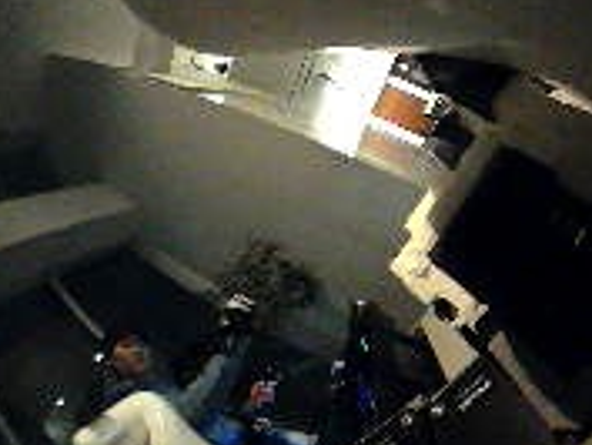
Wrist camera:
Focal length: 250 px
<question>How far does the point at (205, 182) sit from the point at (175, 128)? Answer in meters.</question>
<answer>0.60</answer>
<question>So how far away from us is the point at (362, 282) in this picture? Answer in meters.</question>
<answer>2.01</answer>
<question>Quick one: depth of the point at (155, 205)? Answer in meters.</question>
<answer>2.67</answer>
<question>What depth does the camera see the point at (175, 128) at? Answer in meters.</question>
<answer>2.26</answer>
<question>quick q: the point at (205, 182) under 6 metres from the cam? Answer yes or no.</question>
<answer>yes</answer>
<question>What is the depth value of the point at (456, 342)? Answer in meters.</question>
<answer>0.51</answer>
